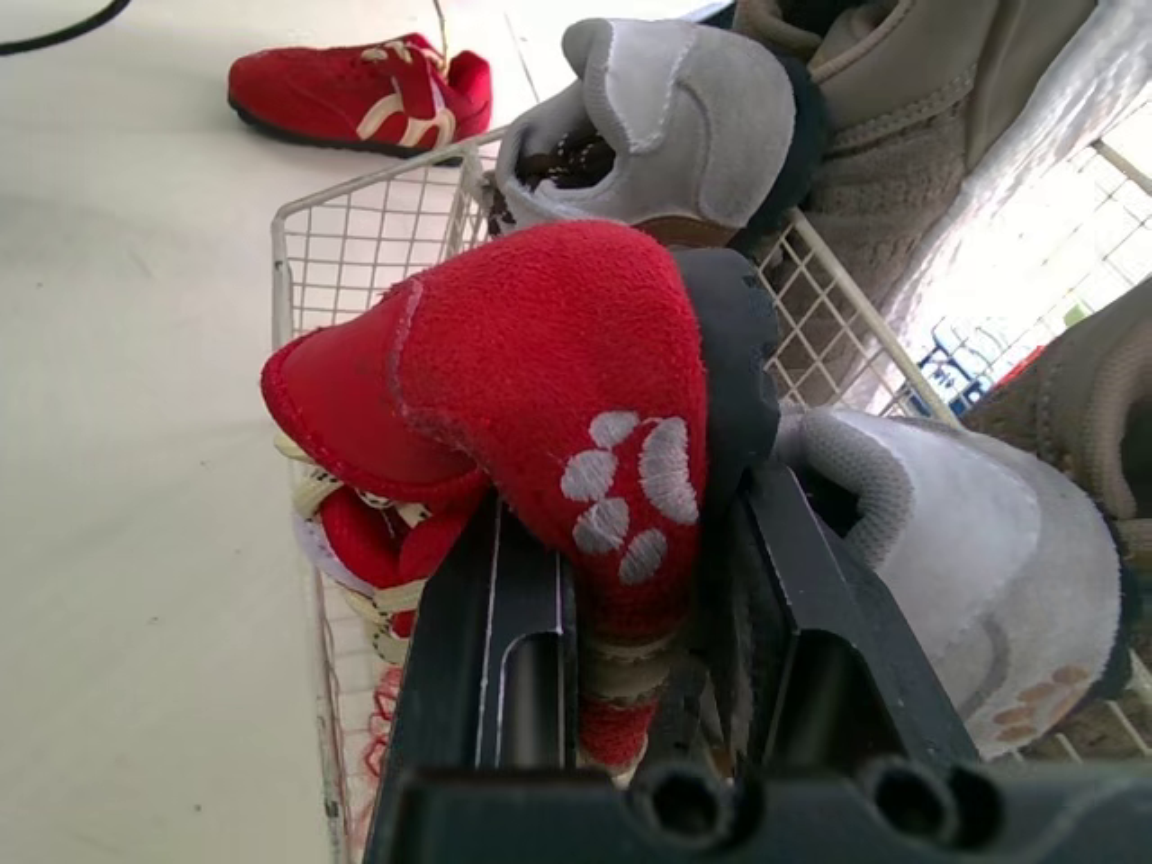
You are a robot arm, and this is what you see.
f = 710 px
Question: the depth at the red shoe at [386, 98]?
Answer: The camera is 43.9 centimetres from the red shoe at [386, 98].

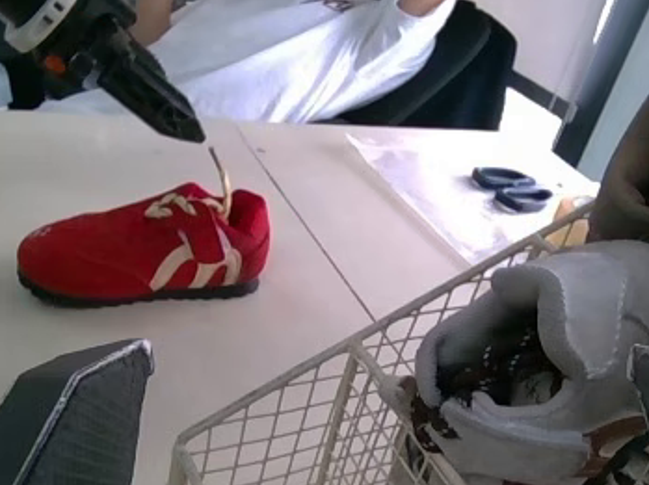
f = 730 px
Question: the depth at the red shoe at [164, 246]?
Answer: The camera is 46.2 centimetres from the red shoe at [164, 246].

